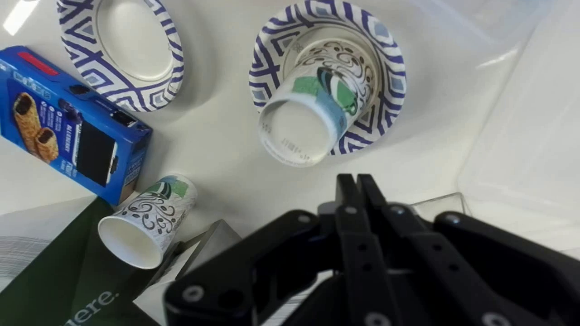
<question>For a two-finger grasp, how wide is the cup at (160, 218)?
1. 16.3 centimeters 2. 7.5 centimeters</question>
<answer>2.</answer>
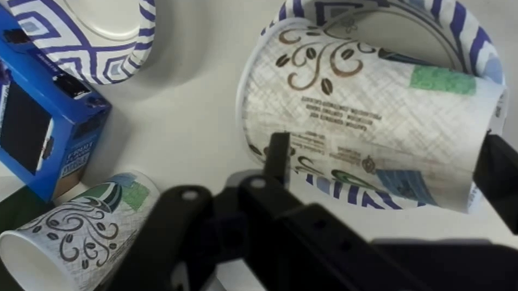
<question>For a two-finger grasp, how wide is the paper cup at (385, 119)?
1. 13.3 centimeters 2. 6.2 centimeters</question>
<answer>2.</answer>
